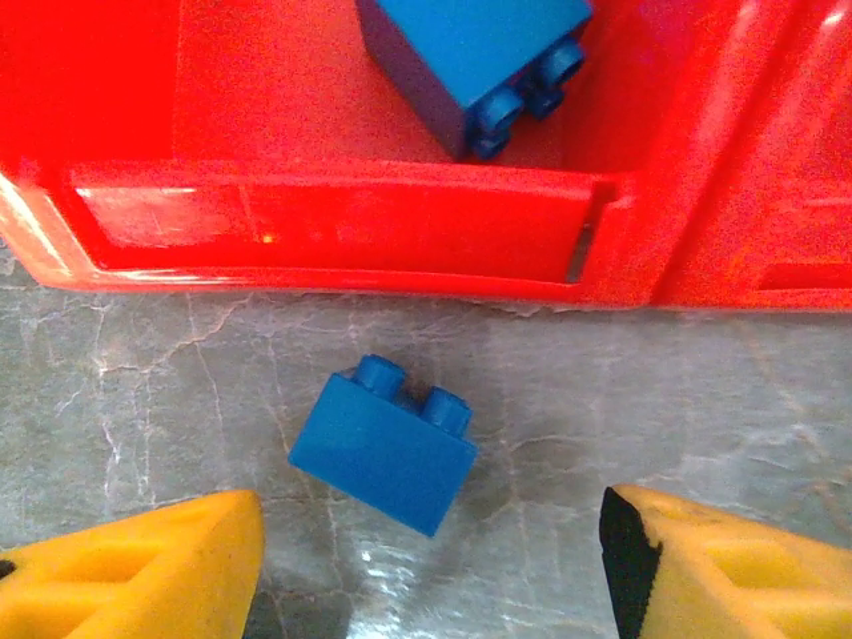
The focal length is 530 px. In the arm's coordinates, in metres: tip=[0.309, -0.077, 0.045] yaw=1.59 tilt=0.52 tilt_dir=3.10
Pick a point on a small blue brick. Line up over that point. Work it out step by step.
Small blue brick: at (397, 453)
Going straight down, the gripper lands at: (425, 507)
Error right in the picture ≈ -0.006 m
Error up in the picture ≈ 0.010 m
Picture right, in the arm's axes = (cos(yaw), sin(yaw)) = (cos(1.59), sin(1.59)) = (-0.019, 1.000)
Picture up, in the arm's axes = (-sin(yaw), cos(yaw)) = (-1.000, -0.019)
Move = error right × picture right + error up × picture up = -0.006 × (-0.019, 1.000) + 0.010 × (-1.000, -0.019) = (-0.010, -0.006) m
New position = tip + move = (0.309, -0.077) + (-0.010, -0.006) = (0.299, -0.083) m
Distance to move = √((-0.010)² + (-0.006)²) = 0.012 m
Lined up before moving (within 0.02 m)? 0.012 < 0.02, so yes
